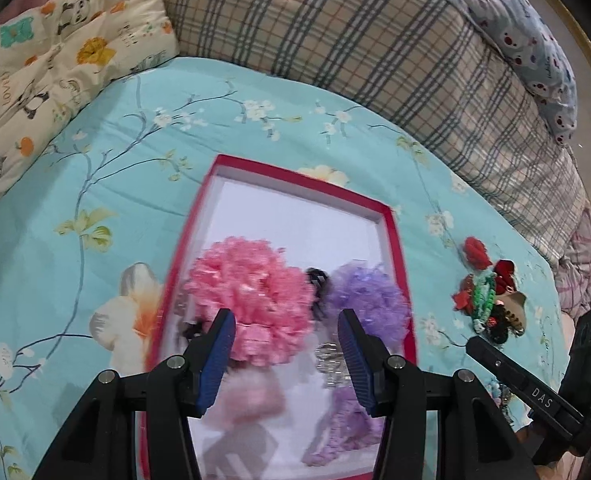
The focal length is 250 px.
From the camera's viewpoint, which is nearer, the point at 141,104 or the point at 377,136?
the point at 141,104

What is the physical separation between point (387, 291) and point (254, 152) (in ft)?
0.704

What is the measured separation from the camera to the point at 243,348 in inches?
5.32

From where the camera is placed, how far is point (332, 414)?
16.3 centimetres

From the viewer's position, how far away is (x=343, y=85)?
372mm

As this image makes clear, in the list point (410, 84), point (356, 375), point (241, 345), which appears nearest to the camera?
point (356, 375)

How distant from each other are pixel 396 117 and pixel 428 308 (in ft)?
1.102

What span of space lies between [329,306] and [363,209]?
0.149m

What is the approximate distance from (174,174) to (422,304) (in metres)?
0.322

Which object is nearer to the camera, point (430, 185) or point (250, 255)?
point (250, 255)

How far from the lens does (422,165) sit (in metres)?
0.380

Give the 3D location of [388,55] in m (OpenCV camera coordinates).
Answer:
(0.157, -0.309, 0.308)

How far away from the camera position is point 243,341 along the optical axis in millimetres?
136

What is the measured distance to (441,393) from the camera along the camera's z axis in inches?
2.39

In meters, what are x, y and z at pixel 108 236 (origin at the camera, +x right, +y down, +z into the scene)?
(-0.166, -0.005, 0.176)

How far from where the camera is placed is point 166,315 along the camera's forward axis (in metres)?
0.150

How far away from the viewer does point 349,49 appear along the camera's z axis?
31.5 cm

